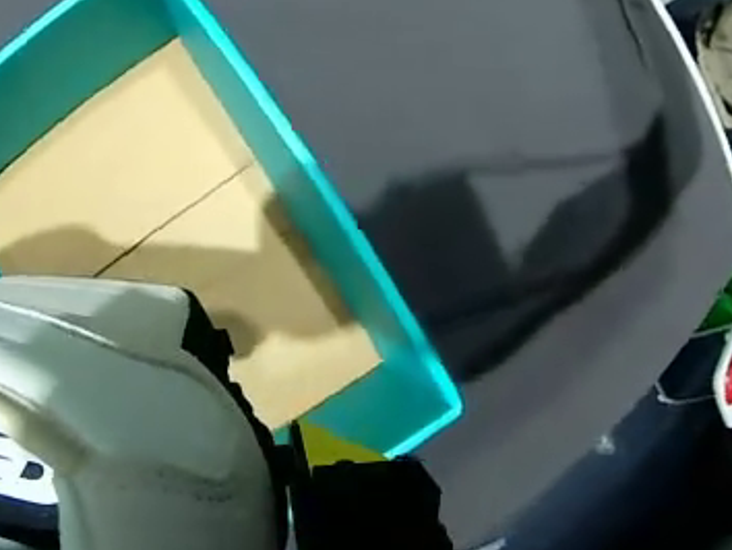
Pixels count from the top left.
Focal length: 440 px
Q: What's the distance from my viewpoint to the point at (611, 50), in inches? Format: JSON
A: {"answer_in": 17.4}
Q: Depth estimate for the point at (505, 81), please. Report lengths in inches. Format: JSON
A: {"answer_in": 16.1}
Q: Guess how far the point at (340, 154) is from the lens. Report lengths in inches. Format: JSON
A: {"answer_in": 14.9}
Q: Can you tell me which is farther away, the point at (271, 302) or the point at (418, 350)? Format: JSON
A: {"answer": "point at (271, 302)"}
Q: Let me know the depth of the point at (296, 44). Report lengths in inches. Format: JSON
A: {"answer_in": 14.2}
